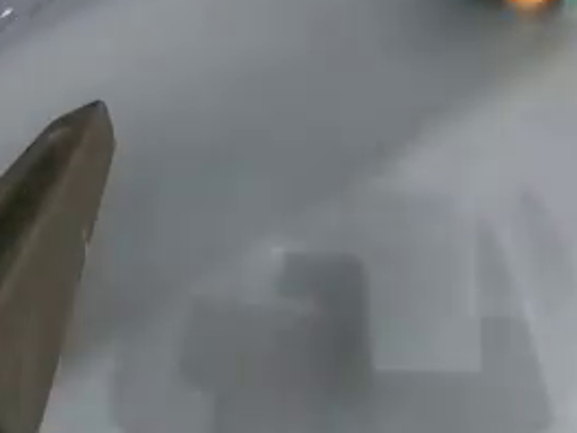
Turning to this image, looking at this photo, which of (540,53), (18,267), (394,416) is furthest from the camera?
(540,53)

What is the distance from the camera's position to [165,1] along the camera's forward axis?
1.105ft

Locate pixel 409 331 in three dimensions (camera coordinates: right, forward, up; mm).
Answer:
(41, 237, -38)

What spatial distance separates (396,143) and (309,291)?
0.070m

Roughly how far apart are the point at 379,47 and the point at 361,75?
0.017 m

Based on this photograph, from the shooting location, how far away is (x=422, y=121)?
0.916 feet

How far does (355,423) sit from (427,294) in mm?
49

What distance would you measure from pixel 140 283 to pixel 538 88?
0.172 meters

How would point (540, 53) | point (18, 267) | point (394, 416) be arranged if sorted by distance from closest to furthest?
point (18, 267) < point (394, 416) < point (540, 53)

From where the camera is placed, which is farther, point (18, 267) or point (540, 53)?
point (540, 53)

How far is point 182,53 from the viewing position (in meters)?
0.317

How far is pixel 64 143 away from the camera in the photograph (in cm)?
11.2

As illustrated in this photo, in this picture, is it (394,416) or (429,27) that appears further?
(429,27)

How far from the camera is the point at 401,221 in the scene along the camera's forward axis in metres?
0.258

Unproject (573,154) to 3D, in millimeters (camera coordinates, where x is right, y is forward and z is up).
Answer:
(108, 261, 23)

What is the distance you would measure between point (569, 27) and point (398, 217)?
4.67 inches

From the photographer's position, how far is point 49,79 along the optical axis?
0.320 m

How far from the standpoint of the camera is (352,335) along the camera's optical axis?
0.240 meters

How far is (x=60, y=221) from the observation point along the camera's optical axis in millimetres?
104

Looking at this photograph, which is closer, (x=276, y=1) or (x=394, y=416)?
(x=394, y=416)

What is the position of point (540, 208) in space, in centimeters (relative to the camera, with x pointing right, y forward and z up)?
(9.2, 25.2, 0.2)

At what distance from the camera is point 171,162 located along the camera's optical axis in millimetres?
287

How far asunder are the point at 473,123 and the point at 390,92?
3.7 centimetres
